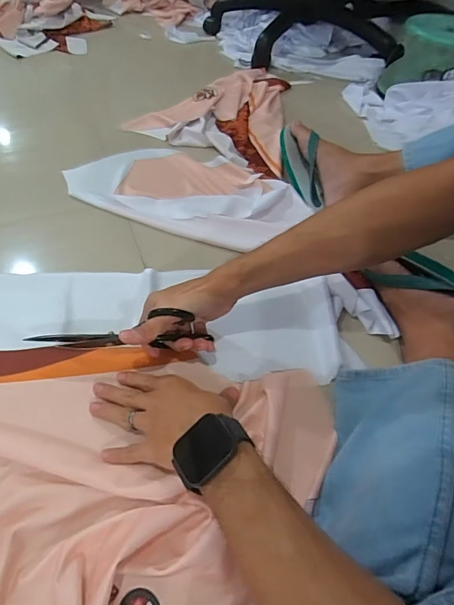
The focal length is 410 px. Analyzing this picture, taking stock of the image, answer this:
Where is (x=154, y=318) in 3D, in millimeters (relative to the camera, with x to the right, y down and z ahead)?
(-81, 13, 445)

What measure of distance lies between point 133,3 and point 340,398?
1.576 m

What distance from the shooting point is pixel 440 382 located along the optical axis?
49.3 centimetres

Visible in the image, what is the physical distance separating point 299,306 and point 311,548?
335mm

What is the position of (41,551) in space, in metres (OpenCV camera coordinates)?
(-0.173, 0.221, 0.405)

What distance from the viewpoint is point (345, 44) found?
1.253m

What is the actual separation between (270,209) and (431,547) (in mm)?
477

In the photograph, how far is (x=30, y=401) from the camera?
1.565ft

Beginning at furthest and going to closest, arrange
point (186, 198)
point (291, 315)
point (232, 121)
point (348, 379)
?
1. point (232, 121)
2. point (186, 198)
3. point (291, 315)
4. point (348, 379)

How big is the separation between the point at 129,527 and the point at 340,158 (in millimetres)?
597

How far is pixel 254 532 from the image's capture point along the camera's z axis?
313 millimetres

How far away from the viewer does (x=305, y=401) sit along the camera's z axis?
52.6cm

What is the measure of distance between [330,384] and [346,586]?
0.883 feet

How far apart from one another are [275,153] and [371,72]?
0.506 metres

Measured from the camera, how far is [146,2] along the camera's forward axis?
4.367 ft

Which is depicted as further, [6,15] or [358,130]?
[6,15]

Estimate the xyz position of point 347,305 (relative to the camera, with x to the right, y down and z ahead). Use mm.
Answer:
(166, -4, 608)

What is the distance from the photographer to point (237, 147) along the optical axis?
0.813m

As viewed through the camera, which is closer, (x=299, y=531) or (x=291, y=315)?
(x=299, y=531)

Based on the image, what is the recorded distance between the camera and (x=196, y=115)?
870 mm

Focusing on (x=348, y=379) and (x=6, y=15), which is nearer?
(x=348, y=379)

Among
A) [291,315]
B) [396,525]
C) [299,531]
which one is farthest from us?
[291,315]

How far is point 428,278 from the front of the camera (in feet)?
1.855
